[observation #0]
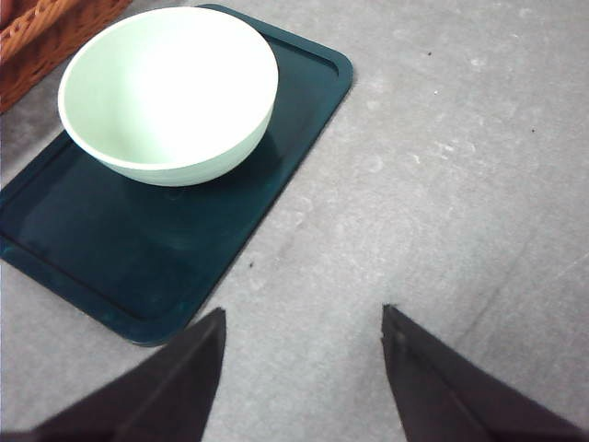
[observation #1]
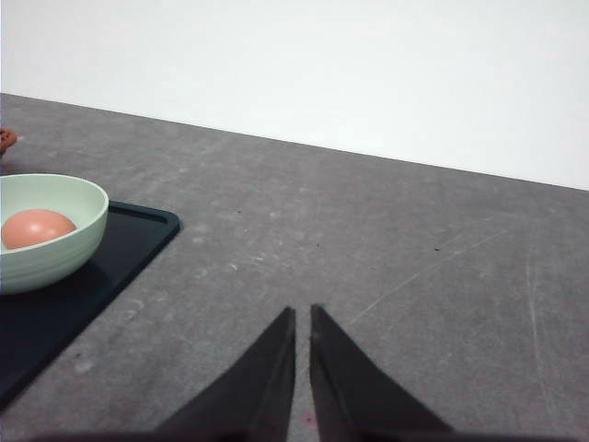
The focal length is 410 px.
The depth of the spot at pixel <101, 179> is 52 cm.
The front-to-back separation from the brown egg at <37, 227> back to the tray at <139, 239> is 8 cm.
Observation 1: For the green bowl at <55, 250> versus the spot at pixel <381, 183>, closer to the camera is the green bowl at <55, 250>.
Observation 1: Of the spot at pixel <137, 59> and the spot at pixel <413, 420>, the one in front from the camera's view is the spot at pixel <413, 420>.
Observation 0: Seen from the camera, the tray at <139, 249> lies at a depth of 27 cm.
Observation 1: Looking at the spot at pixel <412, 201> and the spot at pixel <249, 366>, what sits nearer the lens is the spot at pixel <249, 366>.
